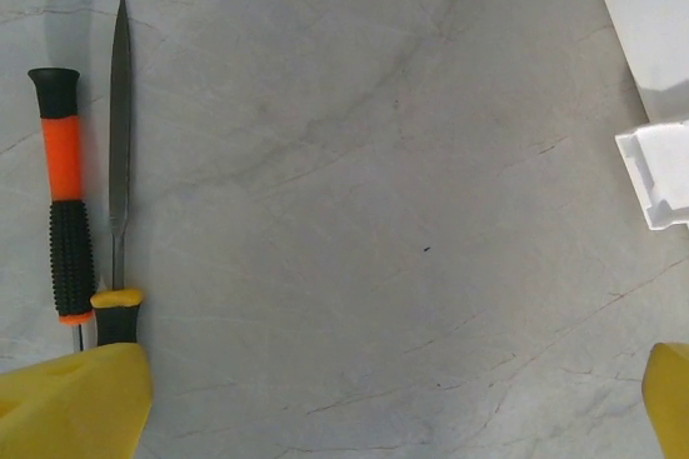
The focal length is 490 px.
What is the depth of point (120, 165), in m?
0.19
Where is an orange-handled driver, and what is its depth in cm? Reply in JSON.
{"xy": [70, 259], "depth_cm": 17.9}
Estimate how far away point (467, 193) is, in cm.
22.0
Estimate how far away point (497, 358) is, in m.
0.22
